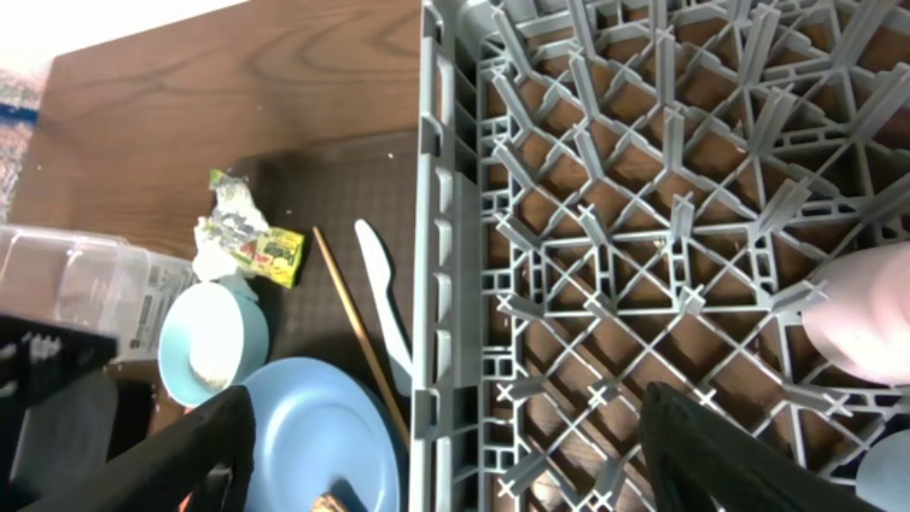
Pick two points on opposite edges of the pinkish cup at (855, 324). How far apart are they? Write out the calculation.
Physical size ≈ 6.7 cm
Opposite edges: (855, 252), (855, 376)
Size in the image = 376 - 252 = 124 px
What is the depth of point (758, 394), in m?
0.290
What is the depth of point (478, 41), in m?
0.416
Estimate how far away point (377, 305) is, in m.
0.420
